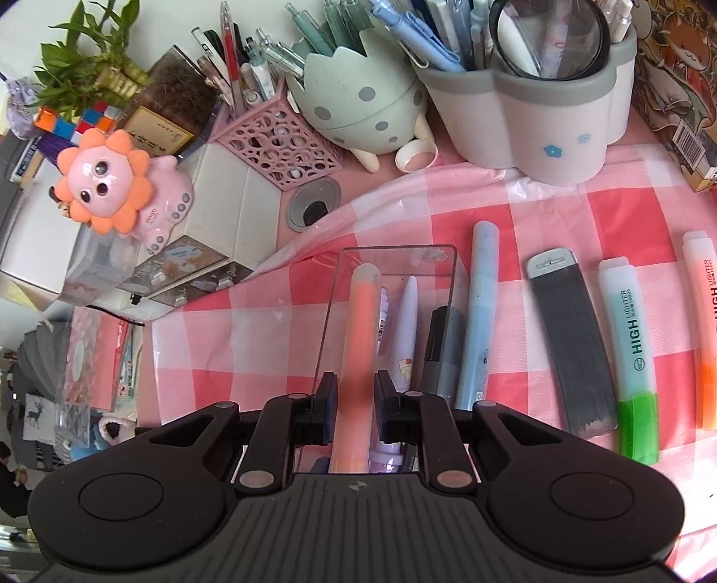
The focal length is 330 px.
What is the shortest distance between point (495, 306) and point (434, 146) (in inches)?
5.18

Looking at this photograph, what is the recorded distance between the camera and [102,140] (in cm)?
15.4

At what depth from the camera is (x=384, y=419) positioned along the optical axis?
103mm

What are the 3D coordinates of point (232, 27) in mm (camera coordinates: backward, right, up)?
(-160, -86, 190)

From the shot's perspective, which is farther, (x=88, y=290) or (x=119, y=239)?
(x=88, y=290)

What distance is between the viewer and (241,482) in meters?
0.056

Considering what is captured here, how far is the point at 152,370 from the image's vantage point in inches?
13.96

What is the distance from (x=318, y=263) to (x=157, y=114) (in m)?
0.180

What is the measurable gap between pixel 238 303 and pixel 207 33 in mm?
232

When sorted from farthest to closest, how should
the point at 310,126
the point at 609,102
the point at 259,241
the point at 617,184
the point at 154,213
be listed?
the point at 259,241, the point at 310,126, the point at 154,213, the point at 617,184, the point at 609,102

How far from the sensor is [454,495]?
55mm

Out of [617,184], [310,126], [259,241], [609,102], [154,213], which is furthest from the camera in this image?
[259,241]

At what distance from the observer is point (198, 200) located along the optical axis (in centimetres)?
22.1

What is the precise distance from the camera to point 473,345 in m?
0.180

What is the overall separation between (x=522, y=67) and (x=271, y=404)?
0.629ft

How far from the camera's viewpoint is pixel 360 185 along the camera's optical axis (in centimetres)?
27.5

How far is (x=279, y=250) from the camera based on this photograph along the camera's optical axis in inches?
10.63

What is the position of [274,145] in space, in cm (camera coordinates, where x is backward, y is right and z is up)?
(-25.6, -7.1, 13.3)

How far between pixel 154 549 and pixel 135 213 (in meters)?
0.219

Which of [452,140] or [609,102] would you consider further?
[452,140]

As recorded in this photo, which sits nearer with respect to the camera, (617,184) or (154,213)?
(617,184)

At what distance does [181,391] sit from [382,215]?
9.80 inches

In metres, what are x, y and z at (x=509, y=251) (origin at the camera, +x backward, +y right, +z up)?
(-0.196, 0.097, 0.032)
